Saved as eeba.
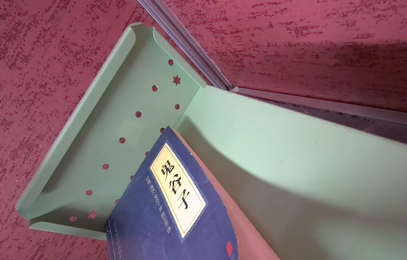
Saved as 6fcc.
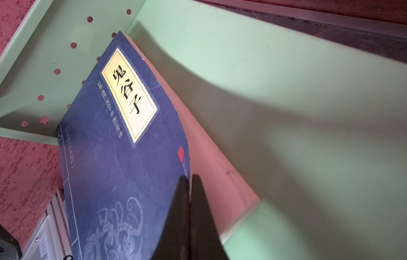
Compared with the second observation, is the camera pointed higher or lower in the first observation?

higher

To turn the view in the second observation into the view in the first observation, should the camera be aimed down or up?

up

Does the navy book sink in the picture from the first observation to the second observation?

no

